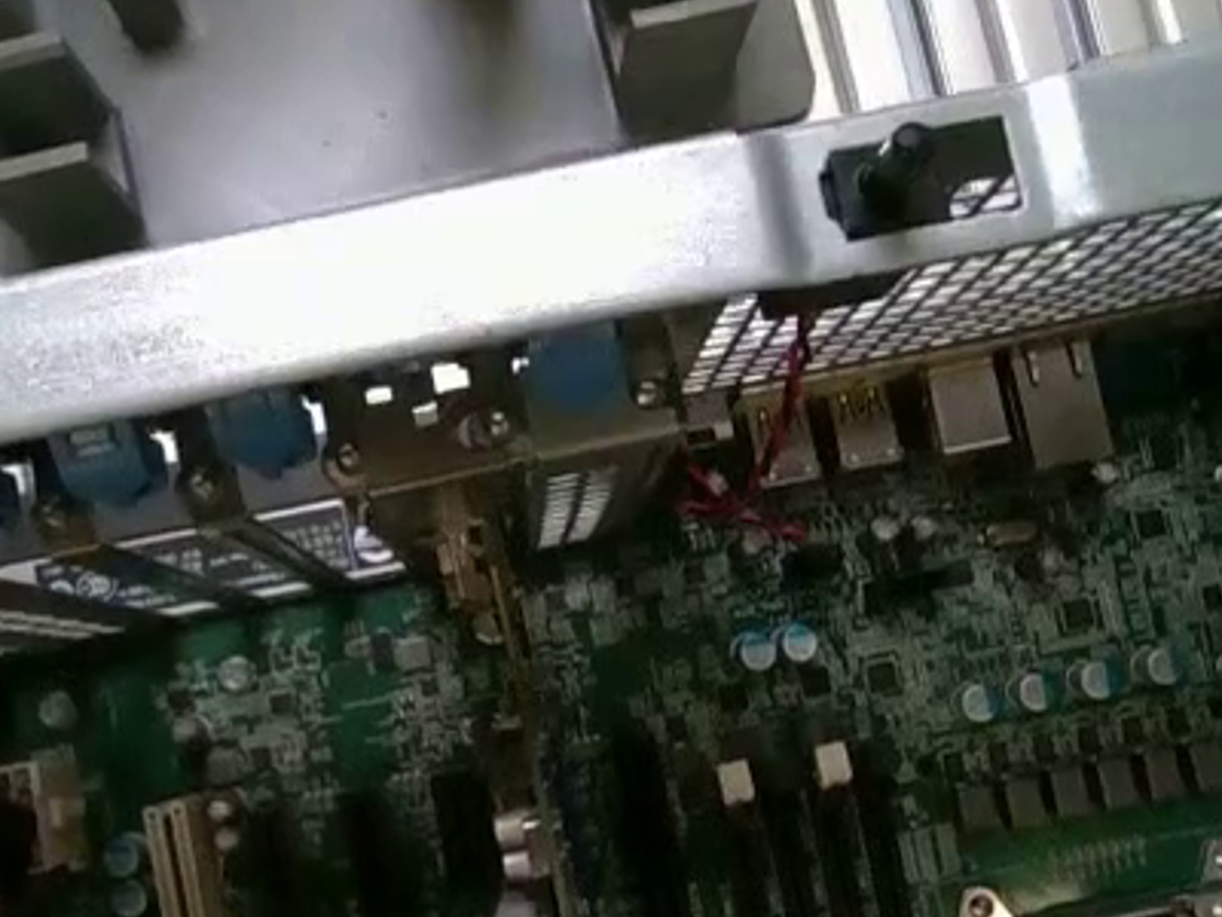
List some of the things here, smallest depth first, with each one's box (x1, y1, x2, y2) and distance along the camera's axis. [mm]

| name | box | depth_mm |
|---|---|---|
| blue plastic clip | [46, 422, 165, 507] | 151 |
| red wire | [678, 318, 810, 541] | 264 |

